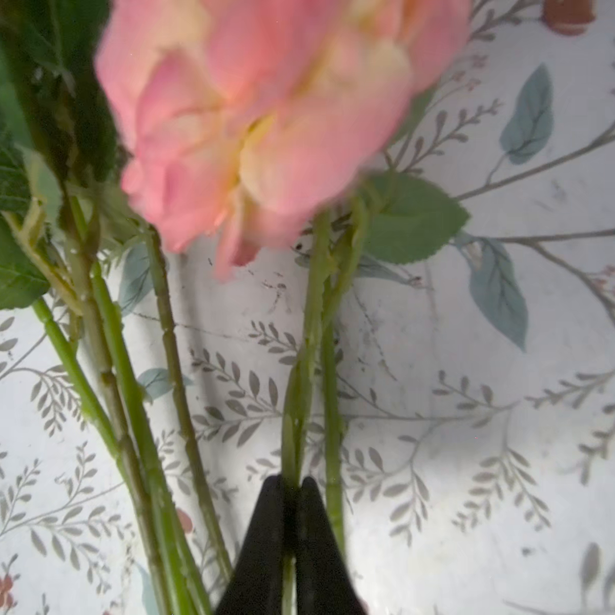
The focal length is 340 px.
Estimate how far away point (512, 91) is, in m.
0.115
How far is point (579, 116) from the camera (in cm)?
11.1
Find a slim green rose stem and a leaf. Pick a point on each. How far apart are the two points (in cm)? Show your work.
Slim green rose stem: pixel (161, 302), depth ≈ 13.0 cm
Leaf: pixel (526, 133), depth ≈ 11.4 cm
Difference across the image ≈ 13.8 cm
Depth difference = 13.0 - 11.4 = 1.6 cm
Total distance = √(difference across the image² + depth difference²) = √(13.8² + 1.6²) = 13.9 cm
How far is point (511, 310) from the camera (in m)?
0.113
